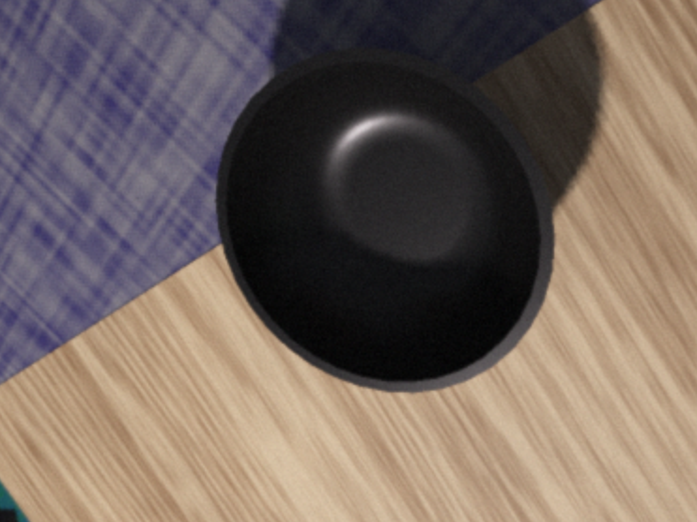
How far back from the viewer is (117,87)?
238 millimetres

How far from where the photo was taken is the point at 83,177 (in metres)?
0.255

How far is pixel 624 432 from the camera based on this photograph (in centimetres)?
21.2

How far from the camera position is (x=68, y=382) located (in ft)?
0.958

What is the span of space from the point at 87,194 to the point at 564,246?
0.490ft

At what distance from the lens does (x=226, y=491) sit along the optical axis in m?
0.279

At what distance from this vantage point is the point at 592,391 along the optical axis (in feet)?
0.694

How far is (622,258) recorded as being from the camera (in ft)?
0.643

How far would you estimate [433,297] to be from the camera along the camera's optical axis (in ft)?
0.698

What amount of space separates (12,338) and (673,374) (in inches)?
8.92

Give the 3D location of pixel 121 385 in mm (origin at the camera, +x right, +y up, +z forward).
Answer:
(-80, -44, 282)

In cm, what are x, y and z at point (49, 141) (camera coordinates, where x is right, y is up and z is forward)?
(-9.5, 3.8, 25.6)

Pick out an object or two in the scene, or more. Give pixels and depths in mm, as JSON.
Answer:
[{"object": "bowl", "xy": [386, 220], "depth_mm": 213}]
